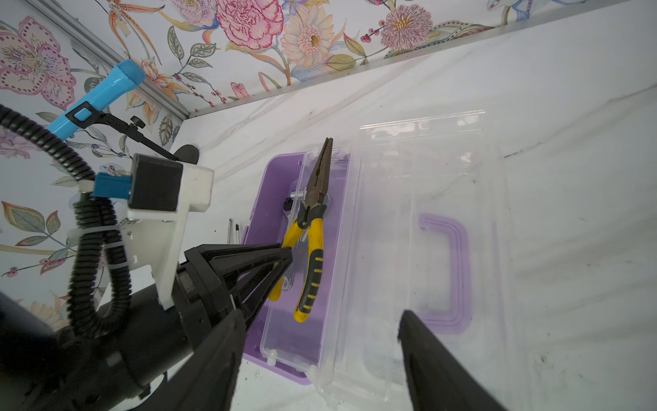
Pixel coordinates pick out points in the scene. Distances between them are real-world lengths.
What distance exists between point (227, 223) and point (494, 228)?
451mm

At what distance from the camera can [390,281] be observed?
0.300 m

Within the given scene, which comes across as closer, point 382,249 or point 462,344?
point 462,344

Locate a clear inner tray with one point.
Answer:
(281, 338)

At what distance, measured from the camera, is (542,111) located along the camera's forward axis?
0.299 meters

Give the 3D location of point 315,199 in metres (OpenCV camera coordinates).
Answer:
(-0.004, 0.004, 0.223)

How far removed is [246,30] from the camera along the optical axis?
1.635ft

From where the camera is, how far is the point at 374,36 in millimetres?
457

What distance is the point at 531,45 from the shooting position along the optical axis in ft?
1.116

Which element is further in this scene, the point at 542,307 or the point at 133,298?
the point at 542,307

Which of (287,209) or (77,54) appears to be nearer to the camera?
(287,209)

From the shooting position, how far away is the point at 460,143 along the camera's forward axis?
0.331 m

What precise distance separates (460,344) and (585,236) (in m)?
0.165

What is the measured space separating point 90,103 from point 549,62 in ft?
2.614

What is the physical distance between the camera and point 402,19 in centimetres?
41.9

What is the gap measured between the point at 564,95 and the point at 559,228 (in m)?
0.171

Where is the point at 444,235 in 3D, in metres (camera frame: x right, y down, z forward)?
(0.160, 0.049, 0.293)

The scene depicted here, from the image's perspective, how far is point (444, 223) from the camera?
29.8 centimetres
